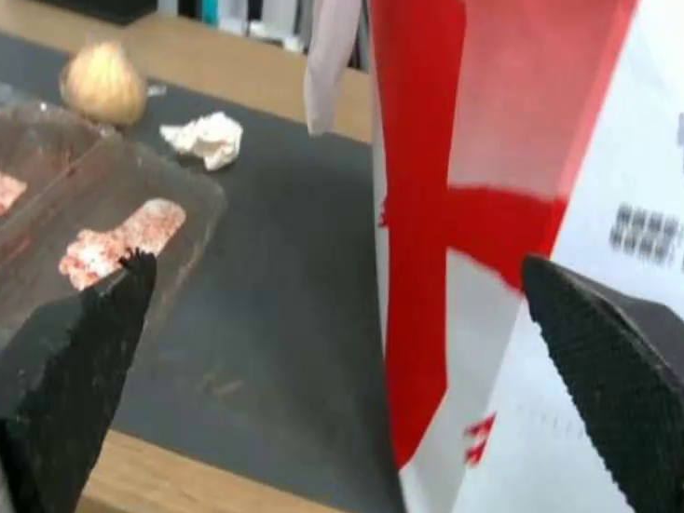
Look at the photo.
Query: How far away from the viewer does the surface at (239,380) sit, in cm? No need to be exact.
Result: 30 centimeters
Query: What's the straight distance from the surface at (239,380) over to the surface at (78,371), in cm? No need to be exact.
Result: 22 centimeters
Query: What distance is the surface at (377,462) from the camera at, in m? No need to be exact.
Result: 0.29 meters
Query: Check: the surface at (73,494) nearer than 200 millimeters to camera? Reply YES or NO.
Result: YES
